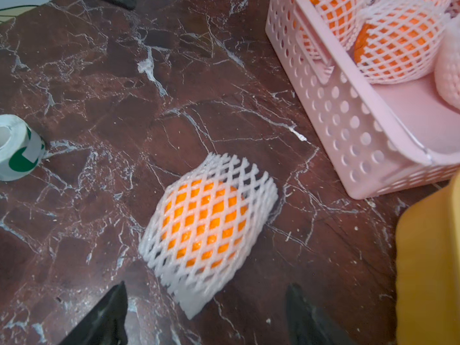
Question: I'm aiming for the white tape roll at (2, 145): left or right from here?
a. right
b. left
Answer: b. left

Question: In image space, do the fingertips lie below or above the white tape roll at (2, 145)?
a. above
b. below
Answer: b. below

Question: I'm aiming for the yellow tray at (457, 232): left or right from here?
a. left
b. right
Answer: b. right

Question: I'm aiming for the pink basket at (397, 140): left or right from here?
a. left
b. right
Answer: b. right

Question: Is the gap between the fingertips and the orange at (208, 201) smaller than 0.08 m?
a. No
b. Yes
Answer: b. Yes

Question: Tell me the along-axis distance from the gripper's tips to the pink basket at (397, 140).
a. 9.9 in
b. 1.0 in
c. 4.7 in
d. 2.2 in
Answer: d. 2.2 in

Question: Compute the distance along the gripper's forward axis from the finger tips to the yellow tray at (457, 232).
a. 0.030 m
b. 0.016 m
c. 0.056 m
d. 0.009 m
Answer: a. 0.030 m

